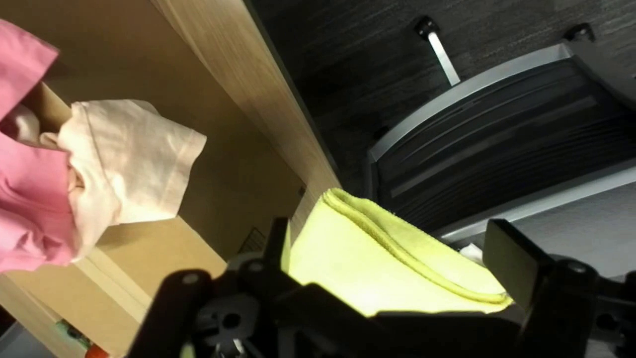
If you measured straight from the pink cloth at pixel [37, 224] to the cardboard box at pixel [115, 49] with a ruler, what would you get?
234mm

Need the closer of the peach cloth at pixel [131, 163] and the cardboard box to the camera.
the peach cloth

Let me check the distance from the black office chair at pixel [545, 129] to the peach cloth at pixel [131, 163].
598mm

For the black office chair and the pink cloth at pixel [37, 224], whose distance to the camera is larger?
the black office chair

